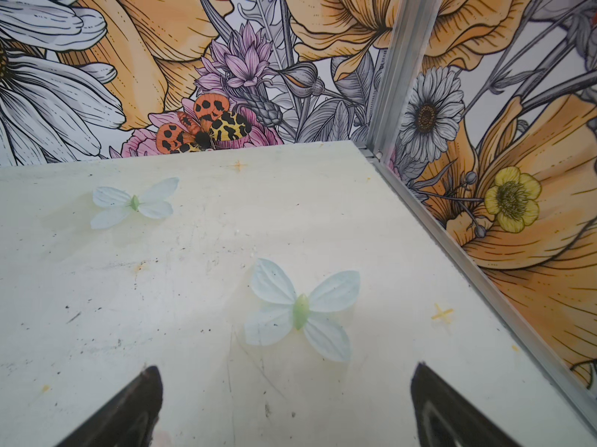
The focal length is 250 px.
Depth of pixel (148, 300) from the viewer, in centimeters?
The depth is 21.1 centimeters.
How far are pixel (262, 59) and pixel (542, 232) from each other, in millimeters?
Just about 387 millimeters.
